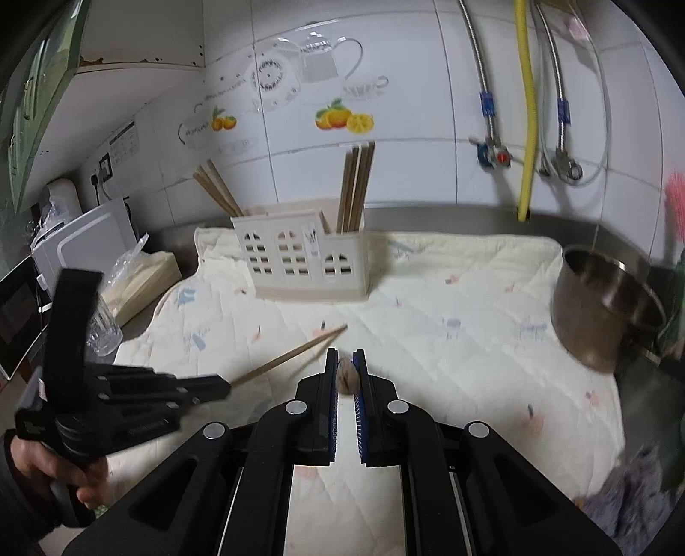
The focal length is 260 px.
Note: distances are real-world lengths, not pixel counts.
<question>Point (248, 191) is how far from point (521, 226)? No need to be exact. Tell me briefly.</question>
<answer>roughly 52 centimetres</answer>
<question>Tell me the depth offset from point (124, 345) to point (172, 306). No need to be exact. Tell me briefly.</question>
<answer>10 centimetres more distance.</answer>
<question>Please tell me whether point (529, 357) or point (521, 226) is farther from the camera. Answer in a sentence.</question>
<answer>I think point (521, 226).</answer>
